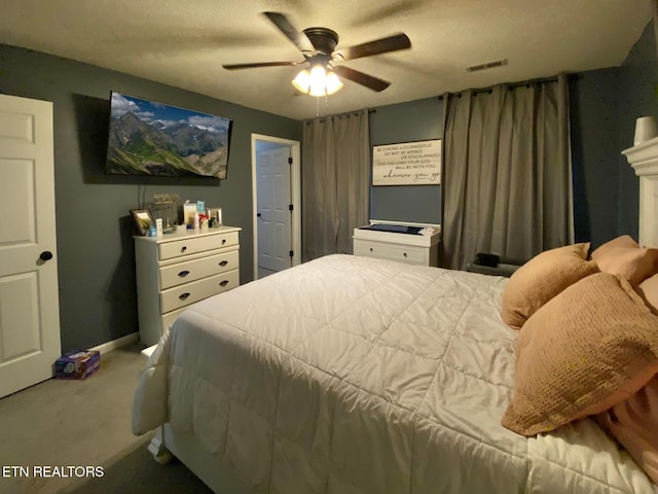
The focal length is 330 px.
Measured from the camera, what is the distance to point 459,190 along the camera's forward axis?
348 centimetres

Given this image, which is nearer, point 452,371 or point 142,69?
point 452,371

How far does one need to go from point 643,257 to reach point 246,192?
365cm

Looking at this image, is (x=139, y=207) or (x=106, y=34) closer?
(x=106, y=34)

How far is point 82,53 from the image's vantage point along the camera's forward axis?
2.39 m

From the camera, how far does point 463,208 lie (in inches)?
138

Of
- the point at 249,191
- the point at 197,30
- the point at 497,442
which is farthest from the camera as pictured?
the point at 249,191

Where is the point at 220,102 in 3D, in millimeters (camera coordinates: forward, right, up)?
(3641, -1211, 1613)

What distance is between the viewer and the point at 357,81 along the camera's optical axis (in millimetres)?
2209

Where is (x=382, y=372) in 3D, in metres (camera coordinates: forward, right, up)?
(1.08, 0.18, -0.41)

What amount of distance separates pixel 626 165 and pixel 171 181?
3.98 m

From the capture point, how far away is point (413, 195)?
12.7 feet

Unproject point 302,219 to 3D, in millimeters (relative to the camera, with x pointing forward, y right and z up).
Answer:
(4801, -386, 401)

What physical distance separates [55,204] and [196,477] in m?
2.16

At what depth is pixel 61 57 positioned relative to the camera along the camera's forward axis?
2441mm

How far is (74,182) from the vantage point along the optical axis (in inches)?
102

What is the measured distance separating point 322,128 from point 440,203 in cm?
192

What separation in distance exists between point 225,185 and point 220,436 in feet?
9.85

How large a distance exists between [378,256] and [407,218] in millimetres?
637

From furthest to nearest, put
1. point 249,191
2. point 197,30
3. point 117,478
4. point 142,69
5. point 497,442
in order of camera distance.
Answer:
point 249,191, point 142,69, point 197,30, point 117,478, point 497,442

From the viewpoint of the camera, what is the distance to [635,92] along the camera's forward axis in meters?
2.36

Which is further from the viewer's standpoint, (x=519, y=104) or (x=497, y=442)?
(x=519, y=104)

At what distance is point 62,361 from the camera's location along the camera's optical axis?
7.93 feet
